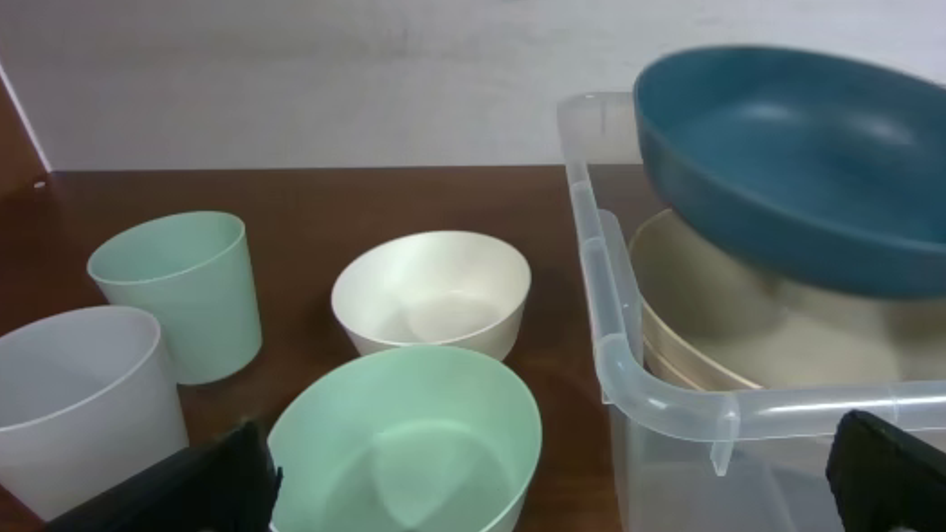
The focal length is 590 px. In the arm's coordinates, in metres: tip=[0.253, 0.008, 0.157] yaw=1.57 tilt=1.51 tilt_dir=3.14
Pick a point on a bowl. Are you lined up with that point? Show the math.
Bowl: at (435, 289)
Spot straight below the gripper: below the picture
Gap right in the picture ≈ -0.086 m
Gap up in the picture ≈ 0.268 m
Picture right, in the arm's axes = (cos(yaw), sin(yaw)) = (cos(1.57), sin(1.57)) = (0.001, 1.000)
Picture up, in the arm's axes = (-sin(yaw), cos(yaw)) = (-1.000, 0.001)
Move = gap right * picture right + gap up * picture up = -0.086 * (0.001, 1.000) + 0.268 * (-1.000, 0.001) = (-0.268, -0.086) m
Target = tip + move = (0.253, 0.008) + (-0.268, -0.086) = (-0.015, -0.078) m
Distance to move = sqrt((-0.268)^2 + (-0.086)^2) = 0.281 m
Lined up (within 0.02 m)? 0.281 >= 0.02, so no
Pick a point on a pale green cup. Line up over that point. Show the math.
Pale green cup: at (182, 291)
Spot straight below the gripper: below the picture
Gap right in the picture ≈ -0.198 m
Gap up in the picture ≈ 0.186 m
Picture right, in the arm's axes = (cos(yaw), sin(yaw)) = (cos(1.57), sin(1.57)) = (0.001, 1.000)
Picture up, in the arm's axes = (-sin(yaw), cos(yaw)) = (-1.000, 0.001)
Move = gap right * picture right + gap up * picture up = -0.198 * (0.001, 1.000) + 0.186 * (-1.000, 0.001) = (-0.186, -0.198) m
Target = tip + move = (0.253, 0.008) + (-0.186, -0.198) = (0.067, -0.190) m
Distance to move = sqrt((-0.186)^2 + (-0.198)^2) = 0.272 m
Lined up already (within 0.02 m)? 0.272 >= 0.02, so no
